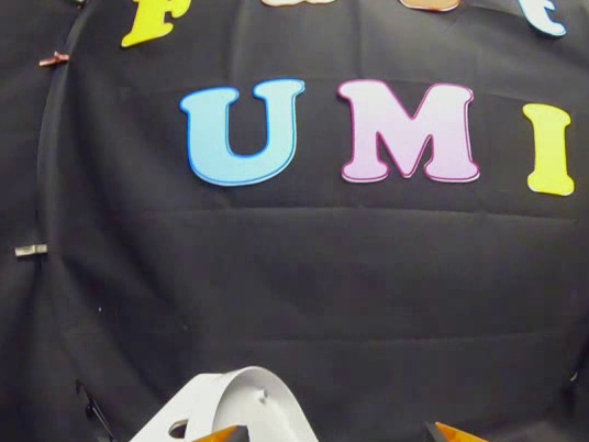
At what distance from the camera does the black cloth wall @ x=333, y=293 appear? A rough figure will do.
approx. 904 millimeters
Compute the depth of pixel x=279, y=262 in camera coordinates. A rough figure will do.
approx. 907 millimeters
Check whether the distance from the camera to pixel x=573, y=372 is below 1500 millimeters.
yep
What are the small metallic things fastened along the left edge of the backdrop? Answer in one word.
Clips
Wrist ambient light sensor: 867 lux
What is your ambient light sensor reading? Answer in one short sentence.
My ambient light sensor reads 867 lux.
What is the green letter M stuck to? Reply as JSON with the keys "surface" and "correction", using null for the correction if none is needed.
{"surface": "dark cloth", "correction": "The M is pinkish purple, not green."}
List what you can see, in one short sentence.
I can see colourful cut-out letters on a dark cloth backdrop, some small clips, a curved white object and the orange tips of my gripper.
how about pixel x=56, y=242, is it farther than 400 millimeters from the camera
yep
